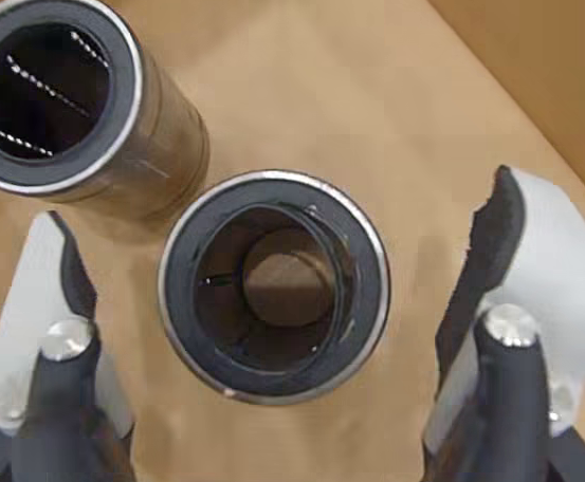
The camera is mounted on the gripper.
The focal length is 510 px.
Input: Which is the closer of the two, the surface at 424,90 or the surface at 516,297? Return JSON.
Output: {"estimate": "surface at 516,297"}
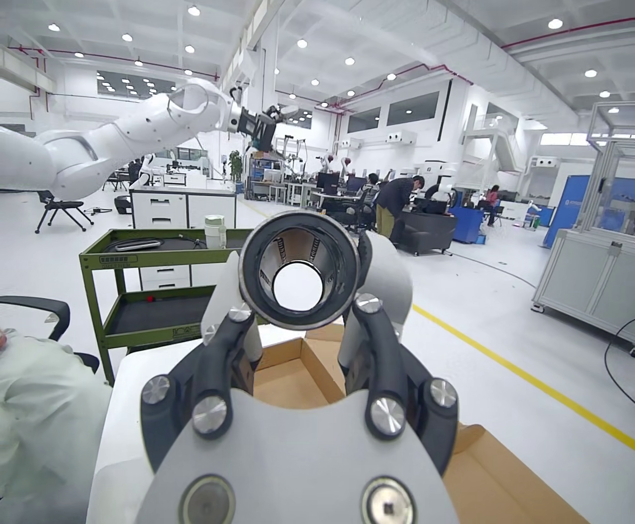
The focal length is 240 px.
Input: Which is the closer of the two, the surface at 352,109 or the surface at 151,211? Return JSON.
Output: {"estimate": "surface at 151,211"}
